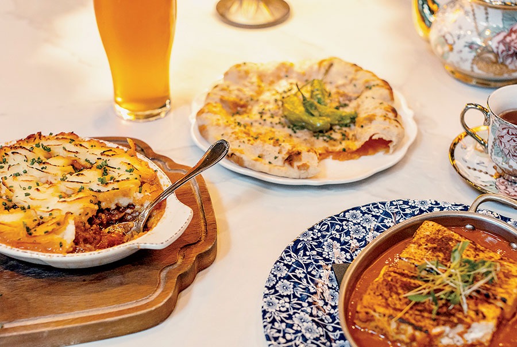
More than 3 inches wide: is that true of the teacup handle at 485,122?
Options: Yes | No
No
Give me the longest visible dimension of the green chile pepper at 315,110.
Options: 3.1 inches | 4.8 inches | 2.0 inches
3.1 inches
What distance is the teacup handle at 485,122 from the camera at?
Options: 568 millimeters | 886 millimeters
886 millimeters
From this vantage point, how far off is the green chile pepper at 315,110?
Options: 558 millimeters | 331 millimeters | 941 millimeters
941 millimeters
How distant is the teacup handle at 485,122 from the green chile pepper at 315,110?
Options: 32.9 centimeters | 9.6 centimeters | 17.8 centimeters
17.8 centimeters
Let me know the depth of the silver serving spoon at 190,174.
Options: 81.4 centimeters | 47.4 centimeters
81.4 centimeters
